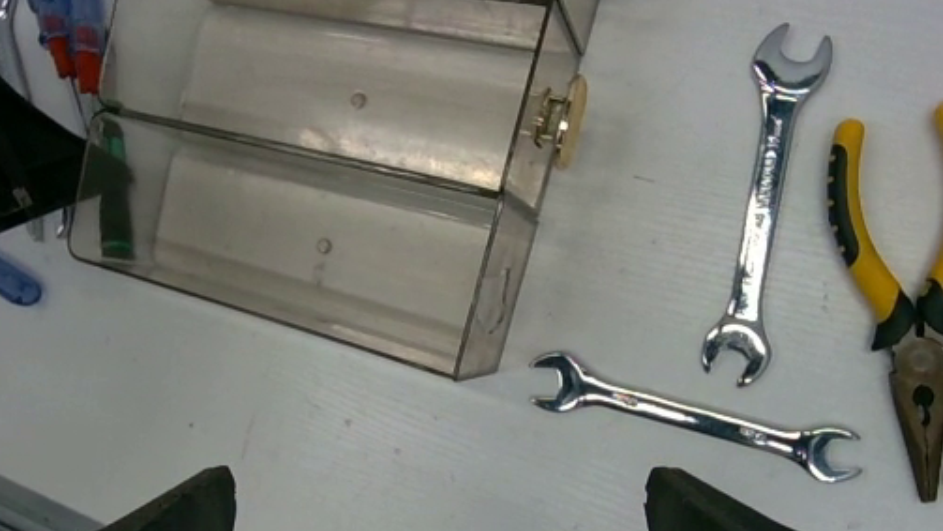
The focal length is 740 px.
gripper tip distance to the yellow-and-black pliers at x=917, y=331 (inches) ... 9.8
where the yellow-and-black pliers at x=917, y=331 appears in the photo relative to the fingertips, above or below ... above
